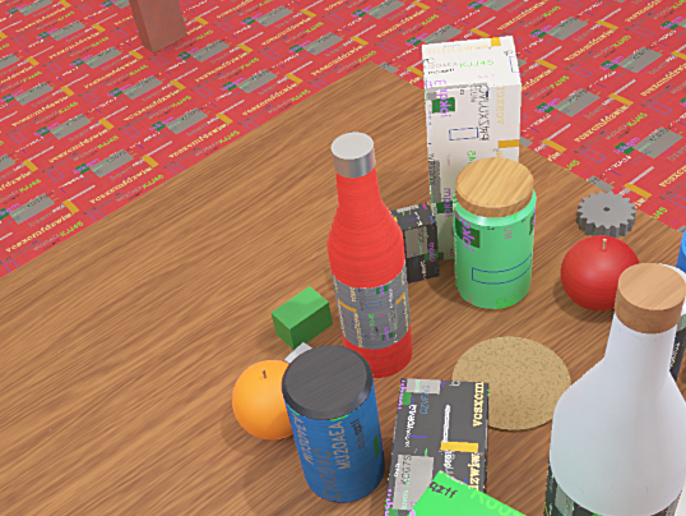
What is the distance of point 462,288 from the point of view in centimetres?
82.1

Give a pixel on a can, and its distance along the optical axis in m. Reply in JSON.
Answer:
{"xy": [334, 422], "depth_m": 0.618}

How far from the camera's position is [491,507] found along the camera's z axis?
50.2 cm

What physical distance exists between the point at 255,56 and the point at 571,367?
1882 millimetres

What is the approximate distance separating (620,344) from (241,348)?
444mm

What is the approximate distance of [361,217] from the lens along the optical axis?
26.32 inches

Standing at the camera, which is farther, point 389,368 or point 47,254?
point 47,254

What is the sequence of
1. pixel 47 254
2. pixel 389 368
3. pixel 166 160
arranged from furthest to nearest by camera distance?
pixel 166 160 → pixel 47 254 → pixel 389 368

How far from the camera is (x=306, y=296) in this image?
0.818 meters

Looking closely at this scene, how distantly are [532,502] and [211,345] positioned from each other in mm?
322

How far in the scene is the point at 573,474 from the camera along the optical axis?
0.502 metres

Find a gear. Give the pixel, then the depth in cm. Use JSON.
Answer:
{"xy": [606, 215], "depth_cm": 87.0}

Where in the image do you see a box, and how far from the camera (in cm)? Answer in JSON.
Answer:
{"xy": [467, 116], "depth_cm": 75.5}

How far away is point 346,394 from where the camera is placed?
624 mm

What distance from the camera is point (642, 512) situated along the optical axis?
19.78 inches

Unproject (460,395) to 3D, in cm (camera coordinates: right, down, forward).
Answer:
(8.7, 10.1, 66.7)

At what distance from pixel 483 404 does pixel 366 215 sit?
16.3cm

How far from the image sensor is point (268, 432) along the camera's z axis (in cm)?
71.7

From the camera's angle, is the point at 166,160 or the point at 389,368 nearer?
the point at 389,368

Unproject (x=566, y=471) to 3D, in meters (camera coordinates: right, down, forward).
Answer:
(0.126, 0.120, 0.508)
